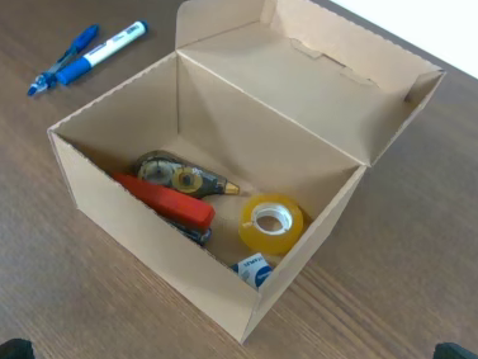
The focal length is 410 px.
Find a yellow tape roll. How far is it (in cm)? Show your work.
Position in the image: (270, 240)
Endpoints: (241, 224), (303, 224)
Size in the image = 303 - 241 = 62 px
Actual size ≈ 5.5 cm
Distance = focal length · actual size / size in the image = 410 · 5.5 / 62 = 36.4 cm
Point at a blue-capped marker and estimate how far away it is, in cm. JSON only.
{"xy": [121, 39], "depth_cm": 49.6}
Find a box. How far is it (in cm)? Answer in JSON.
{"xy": [284, 94], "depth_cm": 34.4}
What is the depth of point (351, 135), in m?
0.324
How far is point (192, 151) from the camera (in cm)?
42.4
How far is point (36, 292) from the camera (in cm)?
32.8
